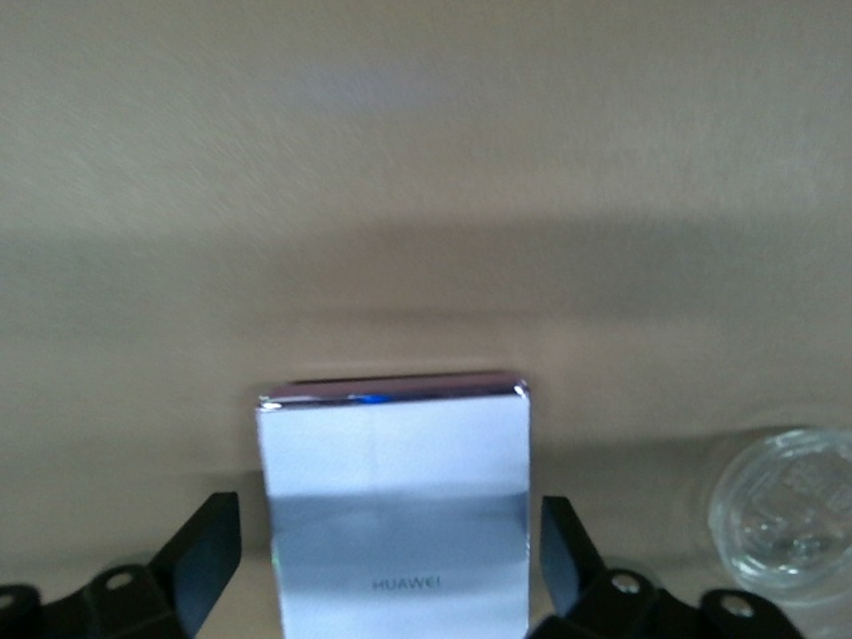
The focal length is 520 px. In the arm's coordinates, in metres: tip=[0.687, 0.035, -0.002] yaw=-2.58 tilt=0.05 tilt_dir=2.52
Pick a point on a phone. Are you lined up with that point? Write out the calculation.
Phone: at (394, 505)
Spot straight below the gripper: (395, 509)
Error right in the image ≈ 0.000 m
Error up in the image ≈ 0.007 m
Image right, in the arm's axes = (cos(yaw), sin(yaw)) = (cos(-2.58), sin(-2.58)) = (-0.846, -0.533)
Image up, in the arm's axes = (-sin(yaw), cos(yaw)) = (0.533, -0.846)
Move = error right × image right + error up × image up = 0.000 × (-0.846, -0.533) + 0.007 × (0.533, -0.846) = (0.004, -0.006) m
Goal = tip + move = (0.687, 0.035) + (0.004, -0.006) = (0.691, 0.029) m
Distance to move = √(0.004² + (-0.006)²) = 0.007 m
Lined up (within 0.02 m)? 0.007 < 0.02, so yes
